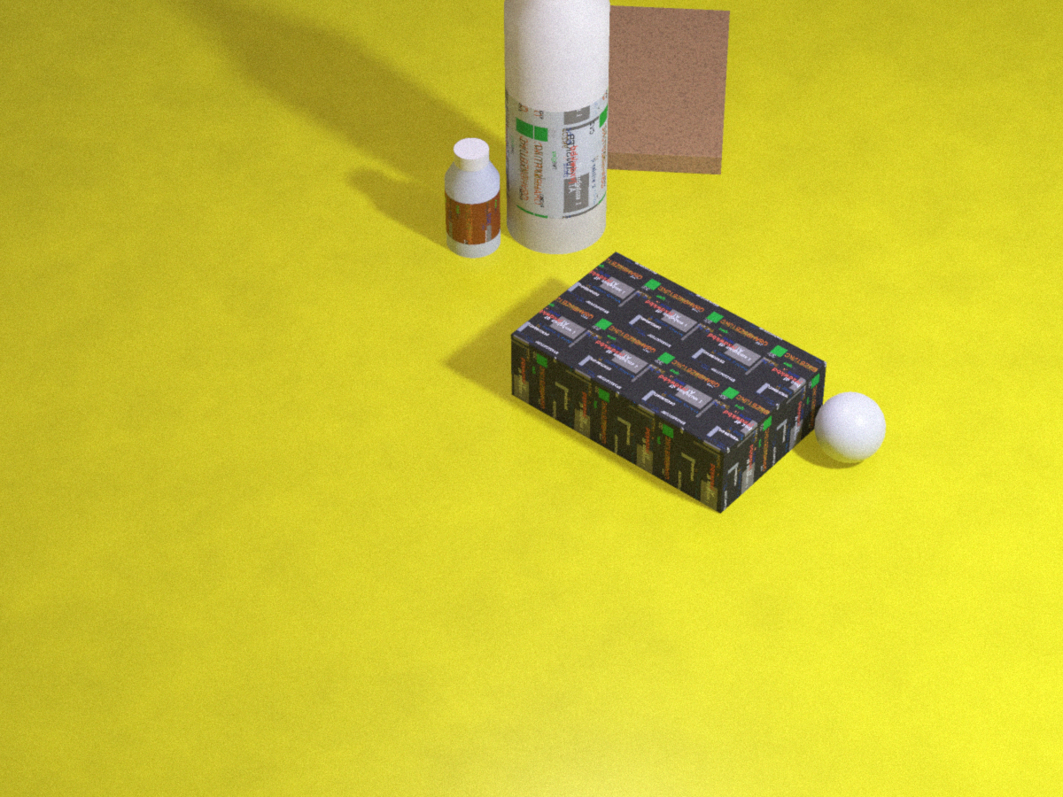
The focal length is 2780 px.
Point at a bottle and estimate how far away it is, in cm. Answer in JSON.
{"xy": [472, 201], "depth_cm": 238.7}
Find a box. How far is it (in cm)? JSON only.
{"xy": [667, 380], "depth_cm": 221.2}
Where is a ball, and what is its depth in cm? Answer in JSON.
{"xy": [849, 427], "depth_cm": 220.1}
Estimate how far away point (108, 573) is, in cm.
215.4
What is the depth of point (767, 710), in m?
2.05
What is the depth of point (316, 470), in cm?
223.7
